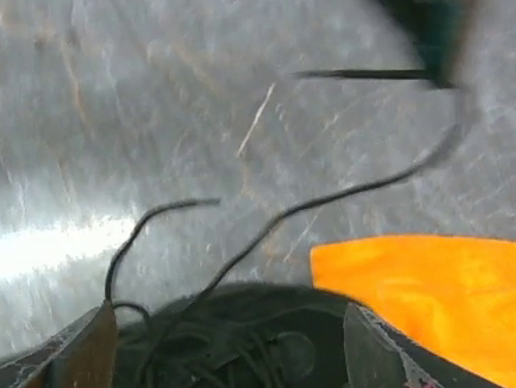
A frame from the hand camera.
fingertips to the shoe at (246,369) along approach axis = 6.6 centimeters
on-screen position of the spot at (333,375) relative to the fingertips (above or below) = below
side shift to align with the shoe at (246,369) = right: 0.8 centimeters
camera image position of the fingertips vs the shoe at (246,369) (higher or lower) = higher
